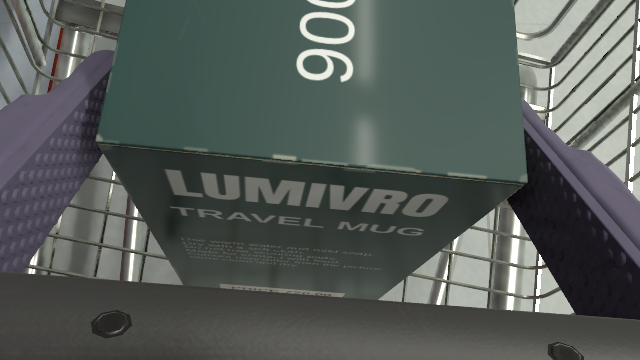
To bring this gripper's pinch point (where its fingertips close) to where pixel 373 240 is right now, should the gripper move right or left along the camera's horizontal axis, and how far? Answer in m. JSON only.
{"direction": "right", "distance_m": 0.024}

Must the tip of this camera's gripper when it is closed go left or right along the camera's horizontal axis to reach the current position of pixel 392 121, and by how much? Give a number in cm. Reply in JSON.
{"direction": "right", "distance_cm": 2.3}

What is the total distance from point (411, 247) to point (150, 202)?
10.1 cm

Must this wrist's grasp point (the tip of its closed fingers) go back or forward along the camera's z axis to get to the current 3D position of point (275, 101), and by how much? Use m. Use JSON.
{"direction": "back", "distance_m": 0.049}

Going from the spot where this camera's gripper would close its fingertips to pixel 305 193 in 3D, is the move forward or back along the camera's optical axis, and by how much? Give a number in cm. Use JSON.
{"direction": "back", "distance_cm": 3.1}

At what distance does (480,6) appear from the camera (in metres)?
0.177

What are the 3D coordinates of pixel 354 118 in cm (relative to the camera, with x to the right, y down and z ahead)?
(1.0, -1.7, 15.9)

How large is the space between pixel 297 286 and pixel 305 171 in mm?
172

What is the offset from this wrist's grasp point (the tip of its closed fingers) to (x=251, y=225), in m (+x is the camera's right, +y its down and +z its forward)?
(-0.022, 0.044, 0.006)

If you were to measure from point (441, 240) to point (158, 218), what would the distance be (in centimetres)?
10.5

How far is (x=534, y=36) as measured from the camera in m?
0.479

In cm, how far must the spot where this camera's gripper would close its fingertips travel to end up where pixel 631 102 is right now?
26.8

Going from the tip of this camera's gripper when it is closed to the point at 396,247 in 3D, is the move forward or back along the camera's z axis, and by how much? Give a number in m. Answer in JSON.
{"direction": "forward", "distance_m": 0.023}

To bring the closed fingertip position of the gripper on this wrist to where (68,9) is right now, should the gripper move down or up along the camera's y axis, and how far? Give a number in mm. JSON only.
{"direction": "up", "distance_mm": 112}

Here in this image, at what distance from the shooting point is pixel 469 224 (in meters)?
0.195

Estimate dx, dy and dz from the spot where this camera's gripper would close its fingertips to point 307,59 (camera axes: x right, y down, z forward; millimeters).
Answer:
(0, -7, -43)

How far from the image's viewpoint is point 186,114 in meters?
0.154

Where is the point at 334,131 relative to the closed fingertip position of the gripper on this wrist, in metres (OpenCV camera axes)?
(0.007, 0.014, -0.050)

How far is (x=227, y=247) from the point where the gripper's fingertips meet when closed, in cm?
7.7

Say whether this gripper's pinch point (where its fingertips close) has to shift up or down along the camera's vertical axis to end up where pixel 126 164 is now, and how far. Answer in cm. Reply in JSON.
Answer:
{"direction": "down", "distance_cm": 2.3}
